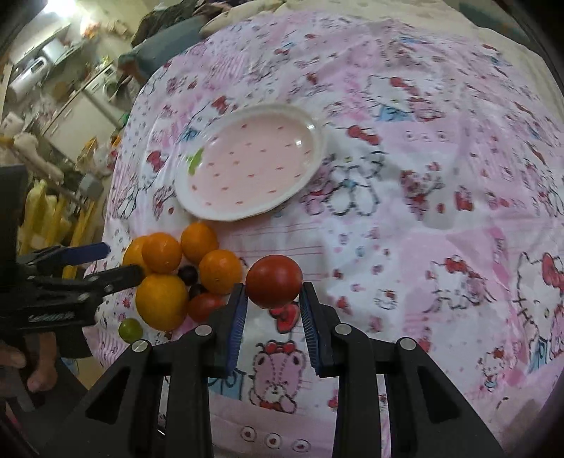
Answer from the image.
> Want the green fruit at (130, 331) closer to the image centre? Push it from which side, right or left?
left
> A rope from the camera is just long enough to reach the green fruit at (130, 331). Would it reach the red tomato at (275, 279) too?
yes
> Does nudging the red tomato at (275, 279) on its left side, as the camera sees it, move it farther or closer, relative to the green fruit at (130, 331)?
farther
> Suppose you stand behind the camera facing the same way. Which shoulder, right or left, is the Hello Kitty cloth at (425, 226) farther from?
left
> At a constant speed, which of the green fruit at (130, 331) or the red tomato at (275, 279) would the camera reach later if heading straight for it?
the green fruit
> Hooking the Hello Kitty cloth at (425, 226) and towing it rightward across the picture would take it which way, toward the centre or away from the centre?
away from the centre
